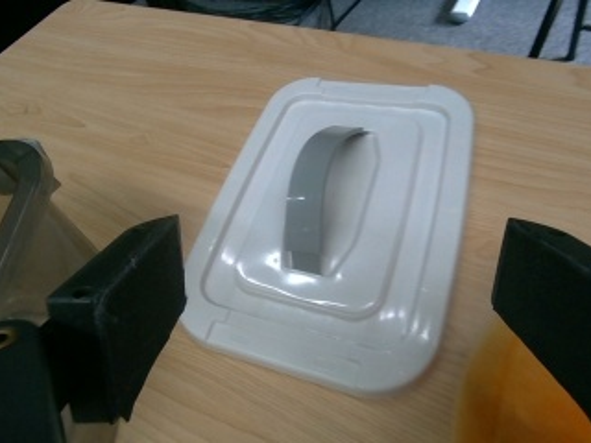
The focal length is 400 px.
Answer this for the image: the surface at (x=200, y=141) closer to the camera than the surface at (x=333, y=246)? Answer yes or no.
No
Is the lid at pixel (x=342, y=240) farther from the camera than the surface at (x=272, y=397)? Answer yes or no.
Yes
depth from camera for the grey handle at pixel (x=320, y=198)
In centimeters, please. No need to be exact.
Around 24 centimetres
Which one's further back, the surface at (x=12, y=331) or the surface at (x=156, y=255)?
The surface at (x=156, y=255)
